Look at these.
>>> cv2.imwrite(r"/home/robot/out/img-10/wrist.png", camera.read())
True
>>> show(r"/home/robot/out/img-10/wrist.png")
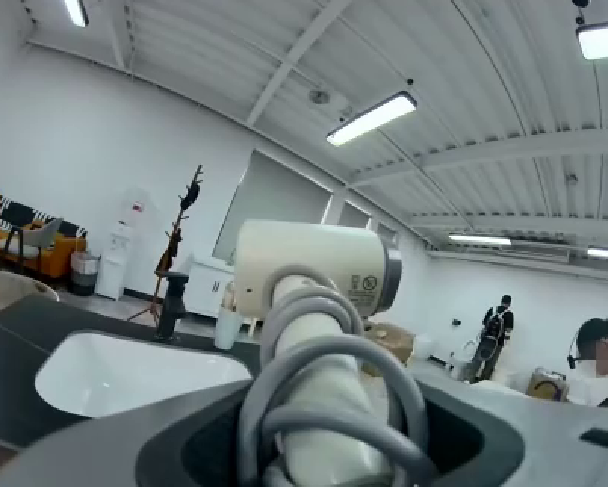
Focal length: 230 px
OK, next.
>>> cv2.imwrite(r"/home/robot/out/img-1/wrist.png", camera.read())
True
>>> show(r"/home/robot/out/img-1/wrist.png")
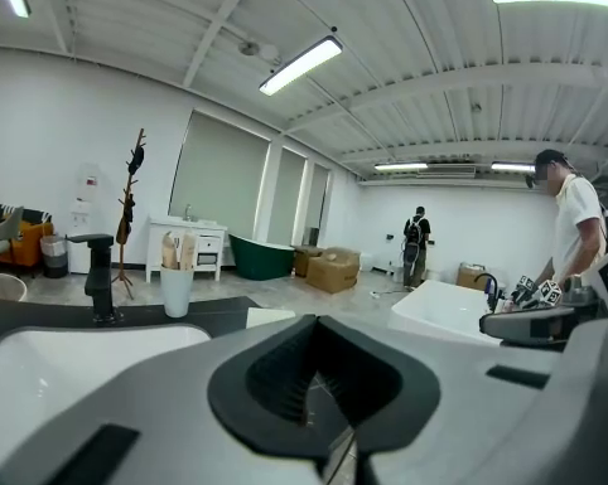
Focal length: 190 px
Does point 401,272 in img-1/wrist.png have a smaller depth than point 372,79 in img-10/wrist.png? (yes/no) No.
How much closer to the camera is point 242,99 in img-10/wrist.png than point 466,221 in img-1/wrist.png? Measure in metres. 0.90 meters.
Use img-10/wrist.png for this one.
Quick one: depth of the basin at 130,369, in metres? 0.36 meters.
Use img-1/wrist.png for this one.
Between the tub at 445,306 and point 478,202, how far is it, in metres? 3.59 meters.
